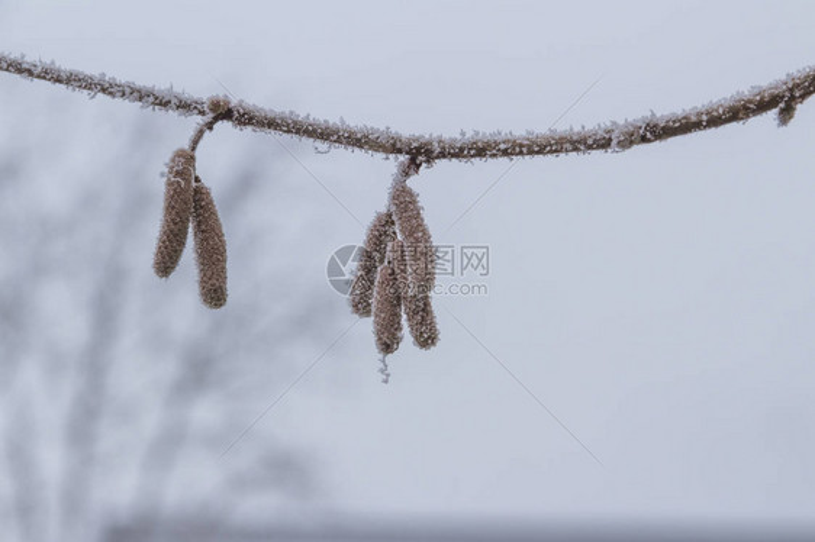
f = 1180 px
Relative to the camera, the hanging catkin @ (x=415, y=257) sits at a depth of 218 mm.
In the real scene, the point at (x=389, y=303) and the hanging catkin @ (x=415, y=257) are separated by 12 mm, point to point.
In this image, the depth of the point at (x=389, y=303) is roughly 224 mm.
